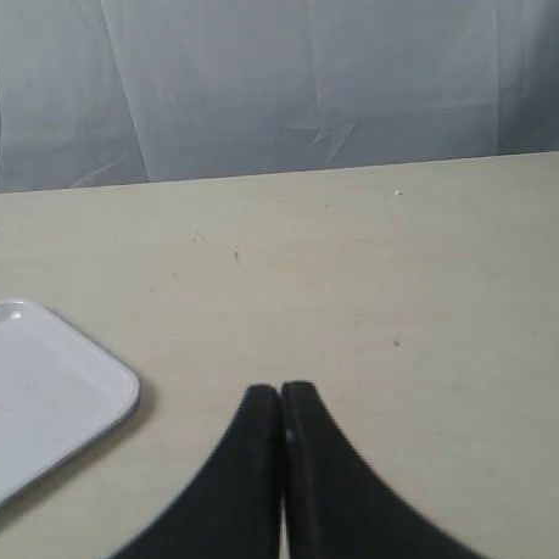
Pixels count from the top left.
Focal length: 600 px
Q1. State the lateral offset of the tray at (22, 415) with respect to the gripper tips. Reply in plain English.
A1. The horizontal offset in the image from the tool tip to the tray at (22, 415) is 15.9 centimeters left.

Q2. Tell me how far into the scene the tray at (22, 415) sits, measured from the camera. Reply in plain English.
A2. The range from the camera to the tray at (22, 415) is 38.3 centimeters.

